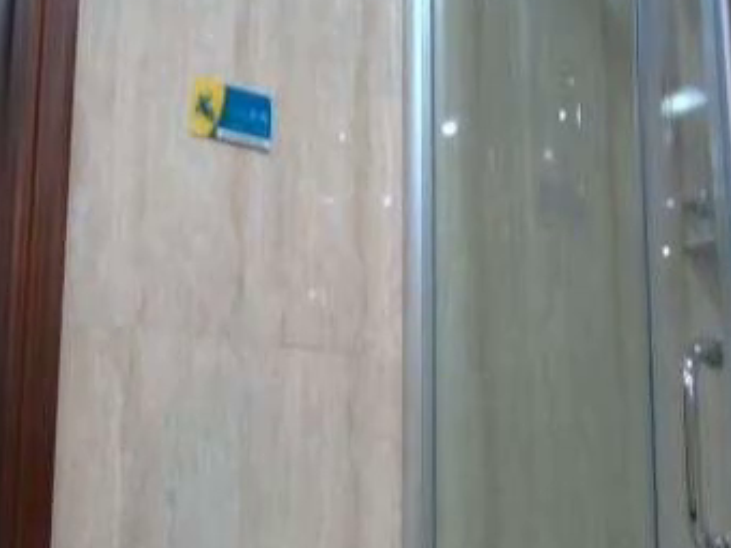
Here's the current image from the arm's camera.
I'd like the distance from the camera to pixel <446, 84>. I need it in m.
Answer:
1.15 m
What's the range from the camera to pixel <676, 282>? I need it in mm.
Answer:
773 mm
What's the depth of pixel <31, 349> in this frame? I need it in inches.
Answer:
32 in
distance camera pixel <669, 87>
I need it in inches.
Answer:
32 in
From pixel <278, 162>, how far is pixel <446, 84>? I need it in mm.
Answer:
295 mm
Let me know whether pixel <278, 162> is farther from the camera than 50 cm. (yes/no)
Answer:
yes
